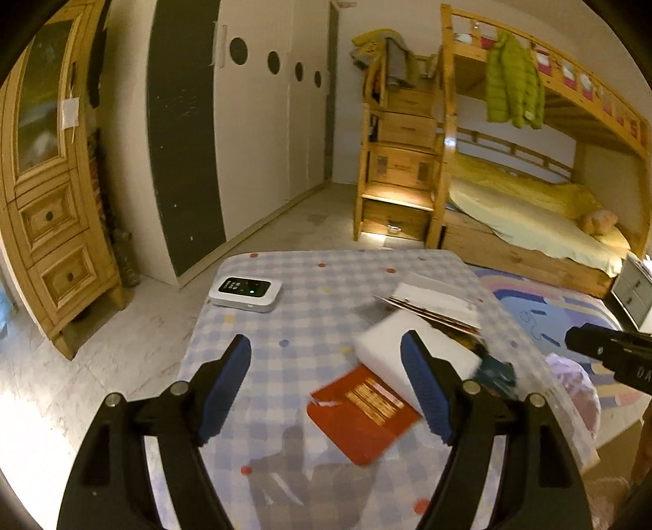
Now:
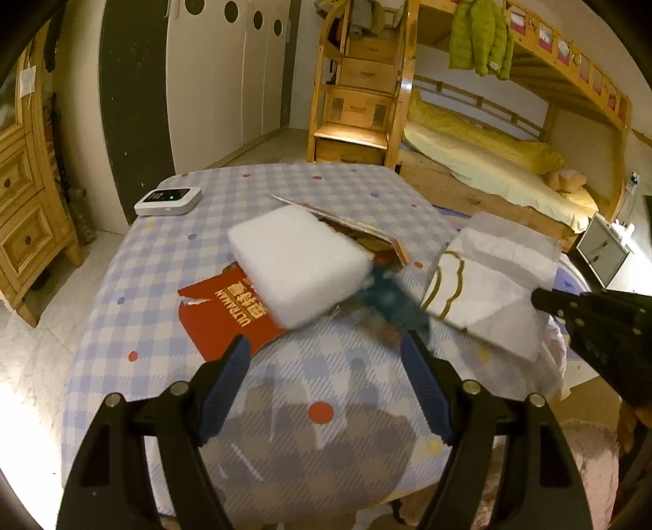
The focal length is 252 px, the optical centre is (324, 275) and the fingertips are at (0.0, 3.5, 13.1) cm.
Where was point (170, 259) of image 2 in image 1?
[265, 367]
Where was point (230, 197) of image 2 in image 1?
[312, 294]
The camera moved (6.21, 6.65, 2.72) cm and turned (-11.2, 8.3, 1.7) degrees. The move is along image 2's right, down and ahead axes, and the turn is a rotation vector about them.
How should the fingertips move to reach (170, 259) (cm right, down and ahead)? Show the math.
In image 1: (265, 367)
Lens distortion: too large to triangulate
Estimated depth ≈ 22.0 cm
Right of the camera ≈ -15.7 cm
Down from the camera ≈ -1.6 cm
Offset = (right, down, depth) − fingertips = (-15.7, -1.6, 22.0) − (0.0, 3.5, 13.1) = (-15.7, -5.1, 8.9) cm
Between the fingers? no
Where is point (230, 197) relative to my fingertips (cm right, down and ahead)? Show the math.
In image 1: (312, 294)
Lens distortion: too large to triangulate
Estimated depth ≈ 31.8 cm
Right of the camera ≈ -13.1 cm
Down from the camera ≈ -10.7 cm
Offset = (right, down, depth) − fingertips = (-13.1, -10.7, 31.8) − (0.0, 3.5, 13.1) = (-13.1, -14.2, 18.7) cm
Between the fingers? no
